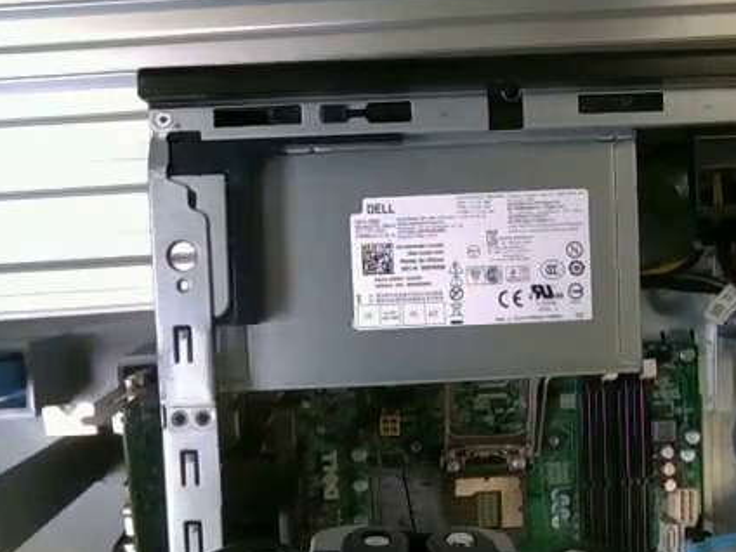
distance from the spot at column 348, row 297 to the spot at column 353, row 259? (in cm)
Straight line: 1.2 centimeters.

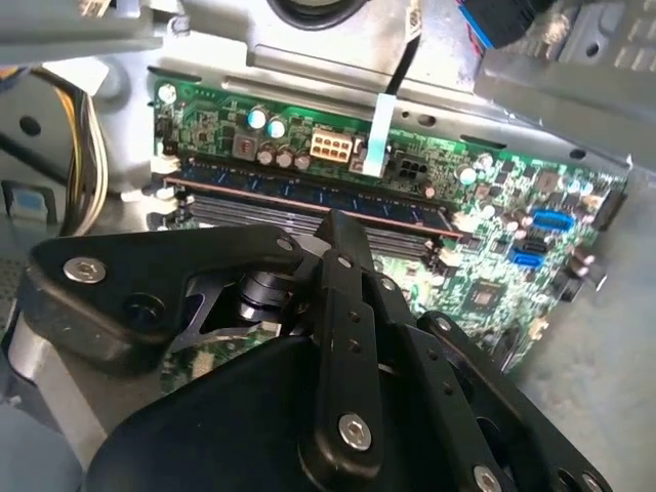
distance from the spot at column 480, row 153 to the spot at column 462, row 155? (in cm)
Straight line: 0.9 centimeters.

